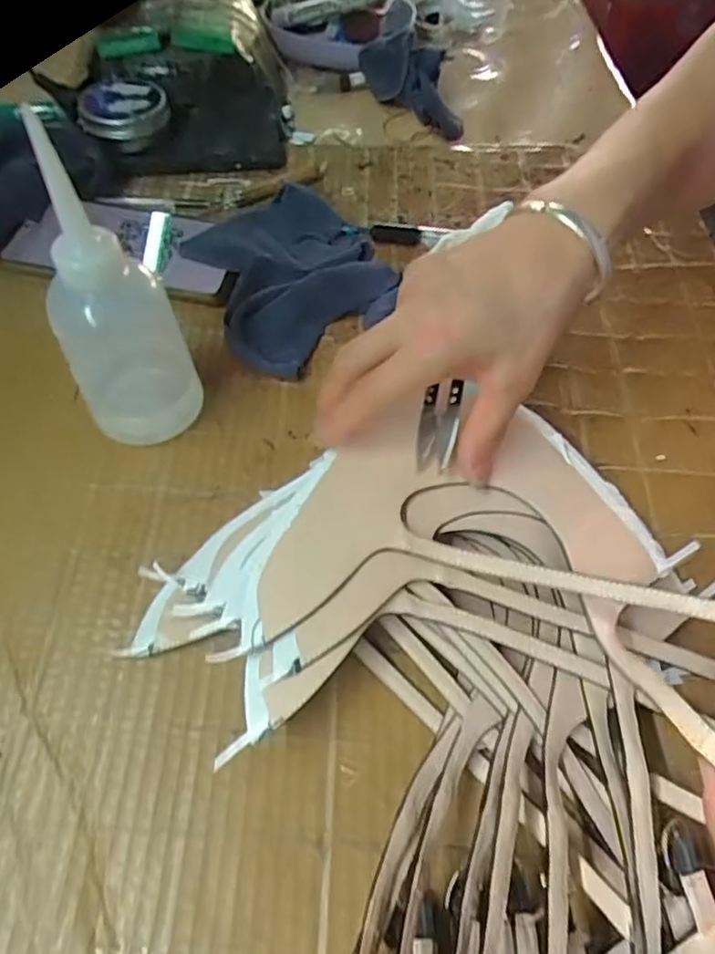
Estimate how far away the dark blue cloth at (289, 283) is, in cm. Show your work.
Opposite edges: (224, 333), (367, 231)
True span ≈ 12.0 cm
Apparent span = sqrt((367 - 224)^2 + (333 - 231)^2) = 176 px
Focal length ≈ 620 px
Depth = focal length * true span / apparent span = 620 * 12.0 / 176 = 42.3 cm
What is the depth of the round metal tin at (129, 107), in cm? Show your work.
Opposite edges: (76, 111), (170, 111)
True span ≈ 7.4 cm
Apparent span = 170 - 76 = 94 px
Depth = focal length * true span / apparent span = 620 * 7.4 / 94 = 48.8 cm
